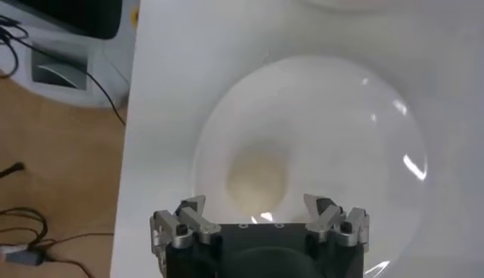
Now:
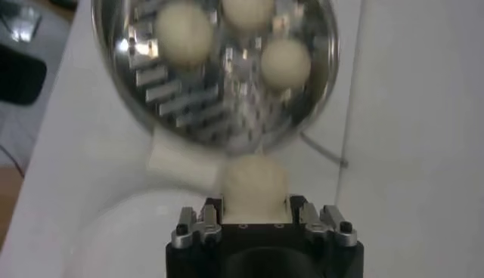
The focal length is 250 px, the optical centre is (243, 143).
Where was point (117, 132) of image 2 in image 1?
out of view
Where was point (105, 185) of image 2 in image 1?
[226, 62]
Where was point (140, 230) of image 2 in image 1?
[276, 119]
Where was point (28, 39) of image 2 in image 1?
out of view
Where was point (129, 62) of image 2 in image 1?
out of view
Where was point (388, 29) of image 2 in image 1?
out of view
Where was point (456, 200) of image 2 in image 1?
out of view
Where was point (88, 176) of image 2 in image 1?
[205, 51]
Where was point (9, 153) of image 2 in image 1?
[101, 92]
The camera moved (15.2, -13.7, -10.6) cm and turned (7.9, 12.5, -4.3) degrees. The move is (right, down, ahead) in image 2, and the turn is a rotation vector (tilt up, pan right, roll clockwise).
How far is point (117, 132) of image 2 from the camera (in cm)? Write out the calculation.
Same point in image 1: out of view, so can't triangulate
Depth by eye ≈ 44.1 cm
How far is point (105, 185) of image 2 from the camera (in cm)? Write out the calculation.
Same point in image 1: (226, 62)
Lens distortion: small
Without the rotation = (226, 62) rotated by (-7.9, -12.5, 4.3) degrees = (176, 93)
Parallax in y = 93 - 185 = -92 px
Pixels from centre = 93 - 143 = -50 px
Depth = (focal length * move down - pixels from centre * move ahead) / parallax = (250 * (-13.7) - (-50) * (-10.6)) / (-92) = (-3425 - 530) / (-92) = -3955 / (-92) = 43.0 cm
